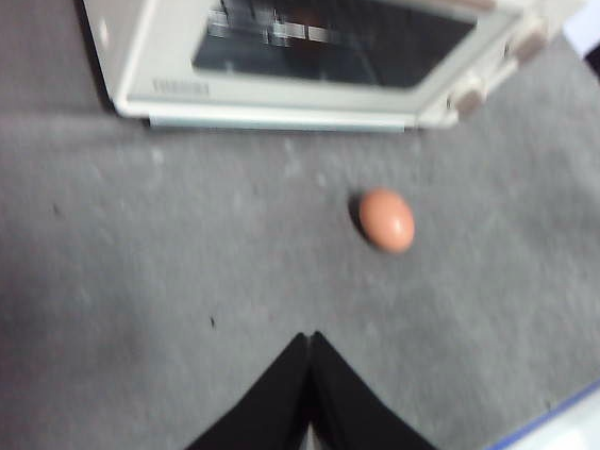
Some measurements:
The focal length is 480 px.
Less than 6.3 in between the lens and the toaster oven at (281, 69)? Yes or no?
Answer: no
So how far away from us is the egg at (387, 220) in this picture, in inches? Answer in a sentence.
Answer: The egg at (387, 220) sits 16.6 in from the camera.
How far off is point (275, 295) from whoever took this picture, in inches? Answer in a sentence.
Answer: From where the picture was taken, point (275, 295) is about 14.1 in away.
